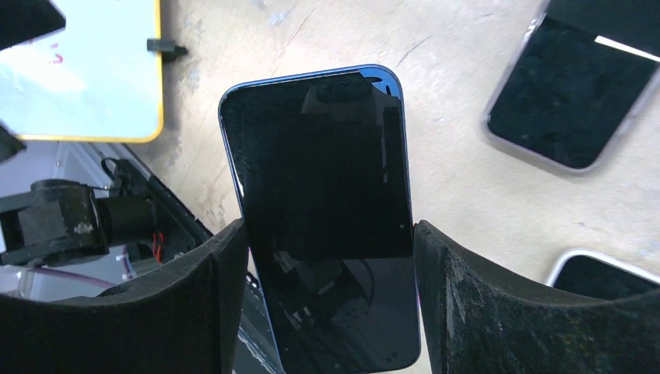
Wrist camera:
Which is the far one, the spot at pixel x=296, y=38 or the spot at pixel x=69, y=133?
The spot at pixel x=69, y=133.

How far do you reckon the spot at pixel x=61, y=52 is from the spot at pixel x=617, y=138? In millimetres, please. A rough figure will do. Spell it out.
Five hundred millimetres.

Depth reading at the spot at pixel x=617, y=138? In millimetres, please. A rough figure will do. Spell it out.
One hundred ninety-five millimetres.

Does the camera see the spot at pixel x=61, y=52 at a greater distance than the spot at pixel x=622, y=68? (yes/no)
Yes.

